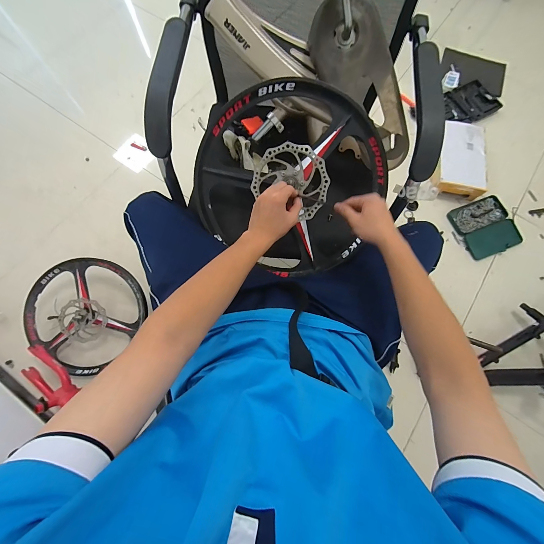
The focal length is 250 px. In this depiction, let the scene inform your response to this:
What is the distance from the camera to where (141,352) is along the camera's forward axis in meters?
0.264

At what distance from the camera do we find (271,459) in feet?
0.778

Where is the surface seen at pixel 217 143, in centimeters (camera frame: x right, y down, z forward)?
(-12.0, -28.2, 55.8)

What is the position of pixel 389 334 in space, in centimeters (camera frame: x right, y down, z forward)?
(23.6, 12.4, 51.0)

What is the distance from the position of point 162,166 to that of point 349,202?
377 millimetres

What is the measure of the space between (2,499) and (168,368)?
0.139 meters

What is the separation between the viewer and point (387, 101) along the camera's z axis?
540 millimetres

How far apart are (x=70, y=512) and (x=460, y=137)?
5.208 ft

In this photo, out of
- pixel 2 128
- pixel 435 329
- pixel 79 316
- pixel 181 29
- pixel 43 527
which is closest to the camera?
pixel 43 527

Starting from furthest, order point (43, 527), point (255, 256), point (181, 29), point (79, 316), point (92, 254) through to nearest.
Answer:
point (92, 254)
point (79, 316)
point (181, 29)
point (255, 256)
point (43, 527)

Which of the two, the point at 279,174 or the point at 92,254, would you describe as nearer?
the point at 279,174

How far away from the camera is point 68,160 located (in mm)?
1186

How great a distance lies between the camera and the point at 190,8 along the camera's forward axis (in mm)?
534

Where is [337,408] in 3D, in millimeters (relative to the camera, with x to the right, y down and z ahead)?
(77, 162, 302)

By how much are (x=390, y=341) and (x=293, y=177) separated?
0.380 metres

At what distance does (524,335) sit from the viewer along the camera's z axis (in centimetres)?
95.6

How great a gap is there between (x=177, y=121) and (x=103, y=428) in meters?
1.414

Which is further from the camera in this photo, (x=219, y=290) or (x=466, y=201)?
(x=466, y=201)

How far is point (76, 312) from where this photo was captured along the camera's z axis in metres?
0.888

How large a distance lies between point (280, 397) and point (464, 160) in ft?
4.402

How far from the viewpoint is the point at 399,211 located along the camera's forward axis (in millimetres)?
566

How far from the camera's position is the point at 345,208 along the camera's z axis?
486 millimetres

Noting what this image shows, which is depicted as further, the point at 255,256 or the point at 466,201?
the point at 466,201
